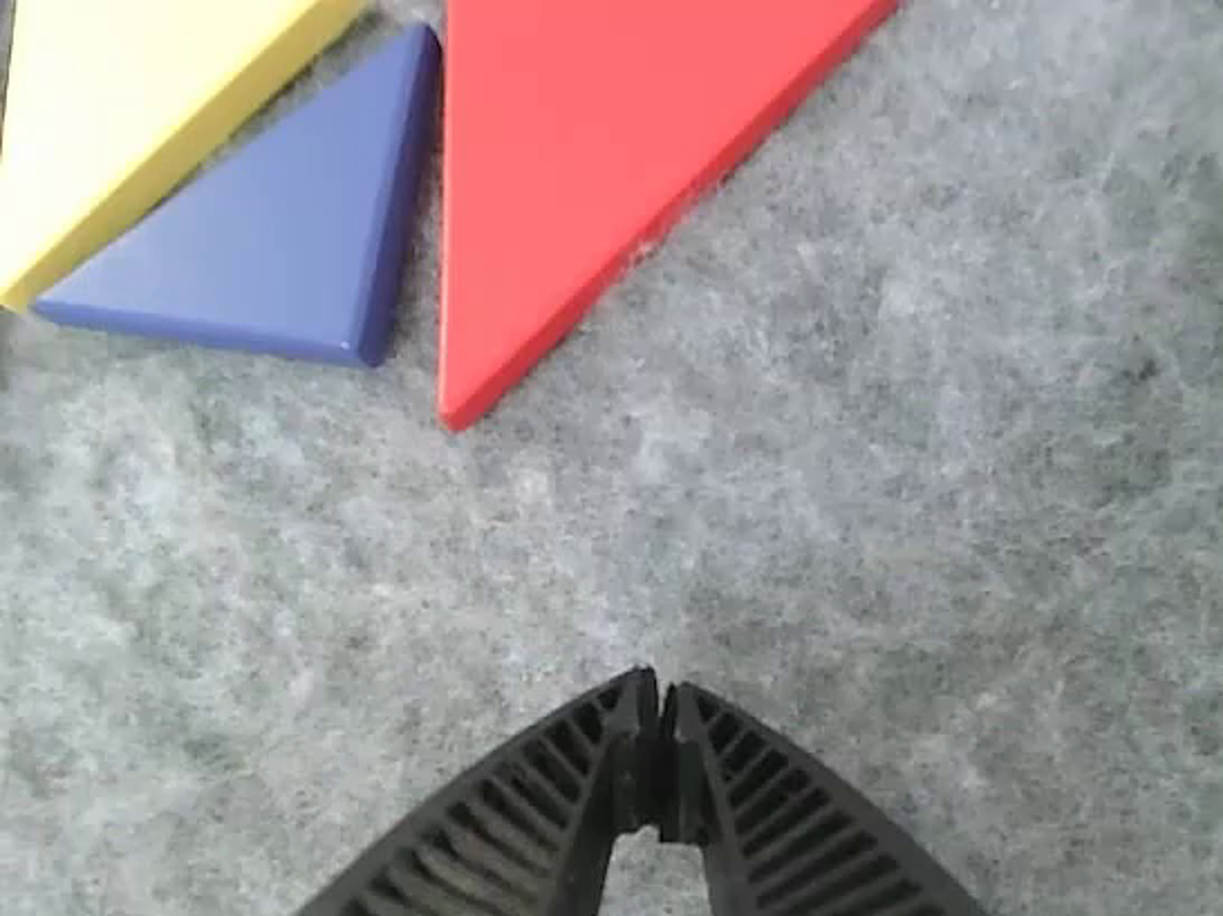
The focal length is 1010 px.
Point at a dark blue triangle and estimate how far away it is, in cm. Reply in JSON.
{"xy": [276, 256], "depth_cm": 13.7}
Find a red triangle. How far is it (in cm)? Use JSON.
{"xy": [594, 113], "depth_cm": 13.8}
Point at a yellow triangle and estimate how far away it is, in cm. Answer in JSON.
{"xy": [126, 90], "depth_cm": 14.1}
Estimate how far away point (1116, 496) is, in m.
0.138
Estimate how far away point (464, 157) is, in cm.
13.8
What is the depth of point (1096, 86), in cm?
14.2
